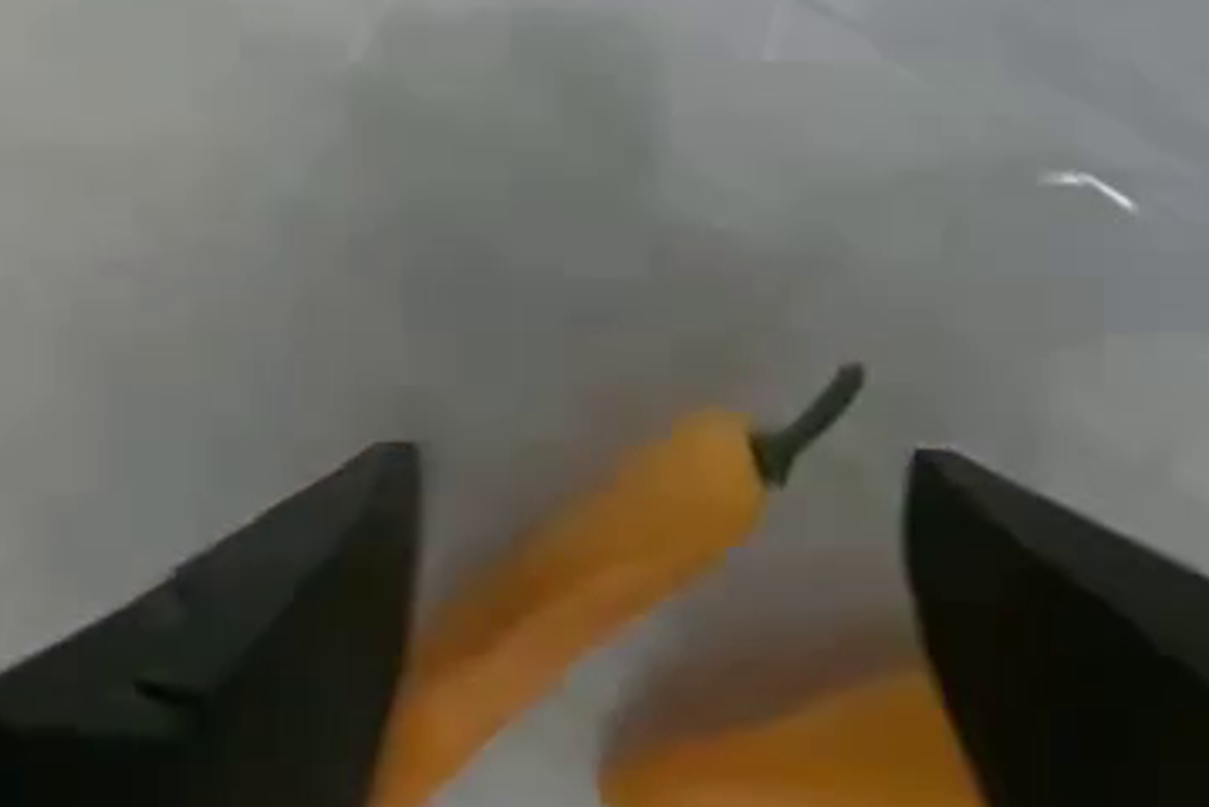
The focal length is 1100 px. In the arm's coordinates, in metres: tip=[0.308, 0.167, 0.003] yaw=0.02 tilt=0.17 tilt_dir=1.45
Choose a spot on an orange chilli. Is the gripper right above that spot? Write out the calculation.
Orange chilli: at (646, 494)
Going straight down, the gripper lands at: (675, 481)
Gap right in the image ≈ -0.004 m
Gap up in the image ≈ 0.001 m
Image right, in the arm's axes = (cos(yaw), sin(yaw)) = (cos(0.02), sin(0.02)) = (1.000, 0.020)
Image up, in the arm's axes = (-sin(yaw), cos(yaw)) = (-0.020, 1.000)
Move = gap right · image right + gap up · image up = -0.004 · (1.000, 0.020) + 0.001 · (-0.020, 1.000) = (-0.004, 0.001) m
Target = tip + move = (0.308, 0.167) + (-0.004, 0.001) = (0.304, 0.168) m
Length of the move = √((-0.004)² + 0.001²) = 0.004 m
Lined up (within 0.02 m)? 0.004 < 0.02, so yes
